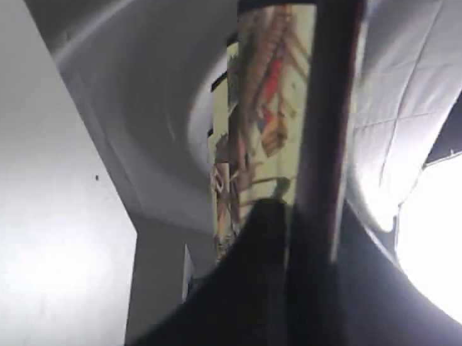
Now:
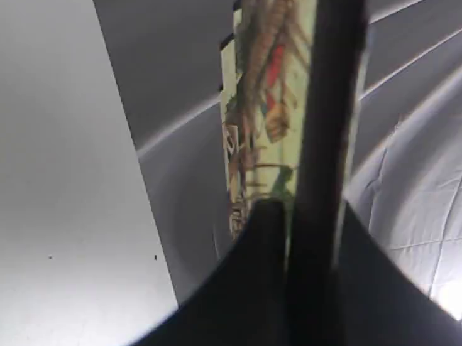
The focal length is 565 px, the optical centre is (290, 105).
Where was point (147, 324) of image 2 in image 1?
[93, 249]
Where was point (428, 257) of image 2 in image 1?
[382, 135]
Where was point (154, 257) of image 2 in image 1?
[95, 178]
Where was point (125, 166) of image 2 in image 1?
[41, 82]
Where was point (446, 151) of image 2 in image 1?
[403, 30]
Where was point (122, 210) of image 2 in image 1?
[44, 134]
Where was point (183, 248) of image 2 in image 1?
[136, 140]
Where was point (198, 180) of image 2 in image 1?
[145, 72]
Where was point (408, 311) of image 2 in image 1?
on the gripper
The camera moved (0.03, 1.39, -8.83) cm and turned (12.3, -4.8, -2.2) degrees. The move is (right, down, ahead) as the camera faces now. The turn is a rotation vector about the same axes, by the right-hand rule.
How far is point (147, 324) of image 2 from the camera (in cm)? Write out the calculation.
Match in image 1: (93, 249)
Lens distortion: small
Corrected for the turn = (93, 249) rotated by (-12.3, 4.8, 2.2) degrees = (123, 374)
Shift in y = 374 - 324 = 50 px
Pixels from centre = 374 - 105 = 269 px
Depth = (focal length * move down - pixels from centre * move ahead) / shift = (565 * 1.39 - 269 * (-8.83)) / 50 = (785.35 - (-2375.27)) / 50 = 3160.62 / 50 = 63.2 cm
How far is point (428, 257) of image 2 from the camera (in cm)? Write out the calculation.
Match in image 1: (382, 135)
Lens distortion: small
Corrected for the turn = (382, 135) rotated by (-12.3, 4.8, 2.2) degrees = (432, 266)
Shift in y = 266 - 257 = 9 px, too small to triangulate
Estimated depth ≈ 220.0 cm
